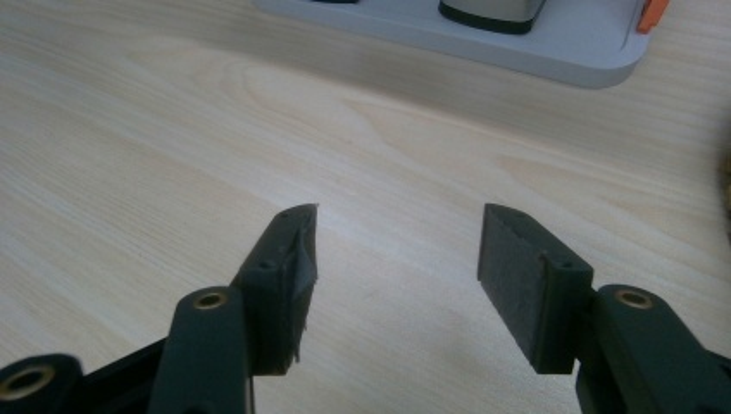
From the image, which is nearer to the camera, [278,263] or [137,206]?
[278,263]

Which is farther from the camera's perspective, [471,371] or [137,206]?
[137,206]

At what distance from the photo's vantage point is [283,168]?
18.5 cm

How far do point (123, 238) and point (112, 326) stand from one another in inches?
1.64

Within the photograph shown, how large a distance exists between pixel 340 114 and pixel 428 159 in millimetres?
54

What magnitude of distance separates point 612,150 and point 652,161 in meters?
0.016

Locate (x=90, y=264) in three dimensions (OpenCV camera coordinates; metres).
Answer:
(-0.127, 0.027, 0.173)

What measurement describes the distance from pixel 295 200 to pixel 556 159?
0.120 meters

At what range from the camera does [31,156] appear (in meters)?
0.210

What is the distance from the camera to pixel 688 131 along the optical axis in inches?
6.58

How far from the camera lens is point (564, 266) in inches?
2.80

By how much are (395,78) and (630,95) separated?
0.378 feet

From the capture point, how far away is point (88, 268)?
172mm

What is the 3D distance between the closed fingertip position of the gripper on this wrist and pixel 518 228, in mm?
37

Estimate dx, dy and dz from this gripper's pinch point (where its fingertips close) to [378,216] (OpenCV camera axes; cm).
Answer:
(-0.3, -0.2, 5.4)

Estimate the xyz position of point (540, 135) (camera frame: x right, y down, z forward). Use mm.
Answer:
(83, -34, 176)

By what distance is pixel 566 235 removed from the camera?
152 millimetres

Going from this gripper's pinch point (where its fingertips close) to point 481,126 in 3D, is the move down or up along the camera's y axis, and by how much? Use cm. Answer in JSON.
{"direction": "up", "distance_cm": 4.5}

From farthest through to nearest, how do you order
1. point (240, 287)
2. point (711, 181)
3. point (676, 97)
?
1. point (676, 97)
2. point (711, 181)
3. point (240, 287)

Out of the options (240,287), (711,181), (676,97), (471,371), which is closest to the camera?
(240,287)

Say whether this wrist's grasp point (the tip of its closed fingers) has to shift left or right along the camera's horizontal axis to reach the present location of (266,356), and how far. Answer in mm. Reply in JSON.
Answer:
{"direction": "left", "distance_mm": 28}

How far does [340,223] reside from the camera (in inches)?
6.59

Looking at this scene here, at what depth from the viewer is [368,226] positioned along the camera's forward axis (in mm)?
165

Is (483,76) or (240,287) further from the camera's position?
(483,76)

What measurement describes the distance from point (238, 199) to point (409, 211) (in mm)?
81

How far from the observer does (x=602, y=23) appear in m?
0.187

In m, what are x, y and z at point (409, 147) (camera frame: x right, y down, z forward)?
(0.022, -0.029, 0.182)
